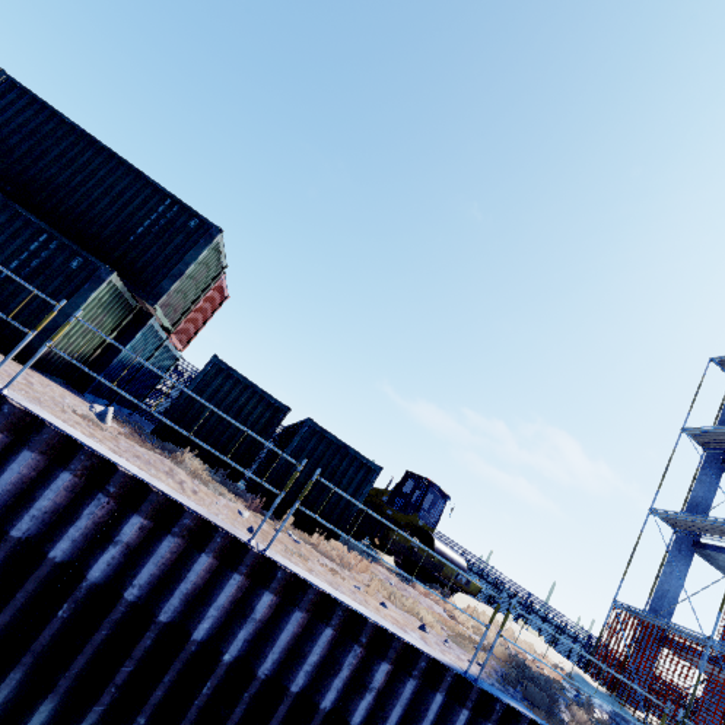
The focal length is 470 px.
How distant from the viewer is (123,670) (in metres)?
5.89

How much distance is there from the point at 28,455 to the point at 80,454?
0.55m

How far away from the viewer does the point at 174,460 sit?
8.88 metres

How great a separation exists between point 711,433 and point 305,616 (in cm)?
1954

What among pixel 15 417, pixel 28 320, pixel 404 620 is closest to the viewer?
pixel 15 417

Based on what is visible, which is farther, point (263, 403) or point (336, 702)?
point (263, 403)

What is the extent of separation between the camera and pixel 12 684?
5.63m

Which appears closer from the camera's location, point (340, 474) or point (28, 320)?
point (28, 320)

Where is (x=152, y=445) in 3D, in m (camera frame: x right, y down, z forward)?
(-4.28, 1.74, 9.97)

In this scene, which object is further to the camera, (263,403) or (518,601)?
(518,601)

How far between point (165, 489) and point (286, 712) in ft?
11.3

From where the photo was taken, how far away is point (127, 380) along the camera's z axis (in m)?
14.3

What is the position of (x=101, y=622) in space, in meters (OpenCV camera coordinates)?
(-3.18, 3.21, 5.95)

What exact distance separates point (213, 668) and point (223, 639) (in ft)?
1.11

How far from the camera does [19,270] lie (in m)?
9.86

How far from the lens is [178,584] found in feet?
20.4

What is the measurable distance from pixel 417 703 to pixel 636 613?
14293 mm

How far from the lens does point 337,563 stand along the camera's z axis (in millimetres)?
9419

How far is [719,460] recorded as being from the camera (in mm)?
19286

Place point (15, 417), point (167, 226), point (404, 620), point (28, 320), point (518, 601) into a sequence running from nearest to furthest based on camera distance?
point (15, 417) → point (404, 620) → point (28, 320) → point (167, 226) → point (518, 601)

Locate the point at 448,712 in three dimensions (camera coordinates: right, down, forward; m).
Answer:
(1.31, 5.28, 6.80)

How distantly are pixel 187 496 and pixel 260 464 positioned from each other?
8987 mm

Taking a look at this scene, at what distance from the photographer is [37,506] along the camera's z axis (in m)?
6.00
